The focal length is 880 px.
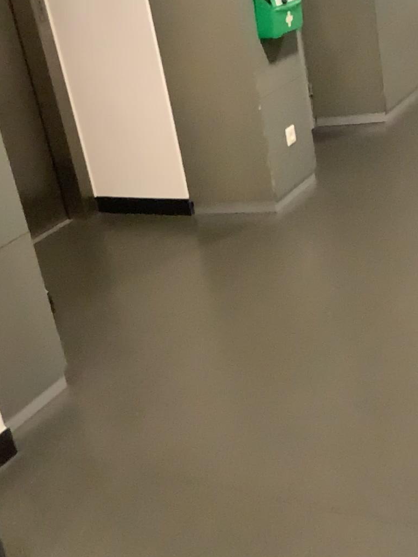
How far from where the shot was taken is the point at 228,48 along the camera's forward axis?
409cm

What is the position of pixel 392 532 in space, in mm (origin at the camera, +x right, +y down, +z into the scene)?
(436, 604, 2095)

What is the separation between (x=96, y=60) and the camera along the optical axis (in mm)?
4454

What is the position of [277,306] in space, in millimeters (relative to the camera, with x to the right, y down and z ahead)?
(263, 109, 3370)

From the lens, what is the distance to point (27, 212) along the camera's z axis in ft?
15.4

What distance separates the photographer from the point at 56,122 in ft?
15.3

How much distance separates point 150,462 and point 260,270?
1.36 meters

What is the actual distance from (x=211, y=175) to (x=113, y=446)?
2032mm

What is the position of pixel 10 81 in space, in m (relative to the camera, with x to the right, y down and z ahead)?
(-1.02, -1.02, 4.54)

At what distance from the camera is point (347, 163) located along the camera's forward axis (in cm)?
489

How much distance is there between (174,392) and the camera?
291cm

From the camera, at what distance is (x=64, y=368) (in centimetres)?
319

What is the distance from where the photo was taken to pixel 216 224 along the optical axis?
4.36 meters

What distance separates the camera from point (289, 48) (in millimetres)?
4369
